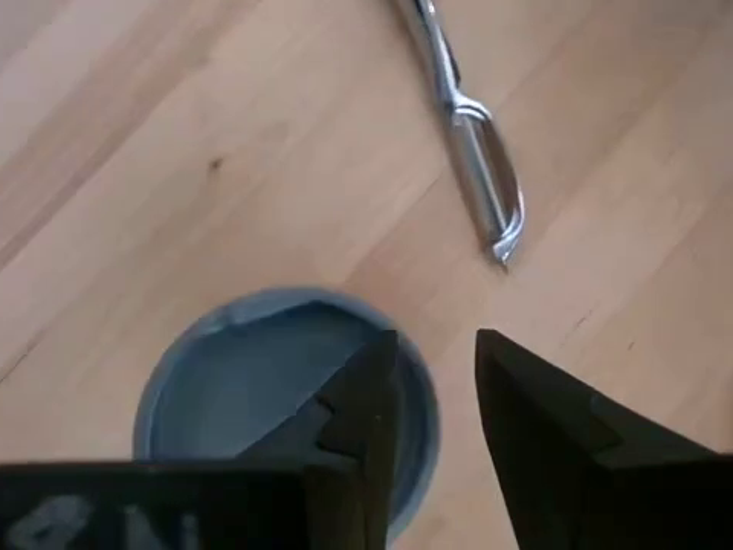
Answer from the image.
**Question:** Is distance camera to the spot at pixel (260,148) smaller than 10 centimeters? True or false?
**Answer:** false

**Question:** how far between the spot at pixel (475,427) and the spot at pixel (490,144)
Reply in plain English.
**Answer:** Just about 10.9 centimeters.

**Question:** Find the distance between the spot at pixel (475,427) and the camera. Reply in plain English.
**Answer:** Looks like 19.5 centimeters.

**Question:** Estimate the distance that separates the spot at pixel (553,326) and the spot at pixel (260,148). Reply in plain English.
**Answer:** 13.3 centimeters or so.

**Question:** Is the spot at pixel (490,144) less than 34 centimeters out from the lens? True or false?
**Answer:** true

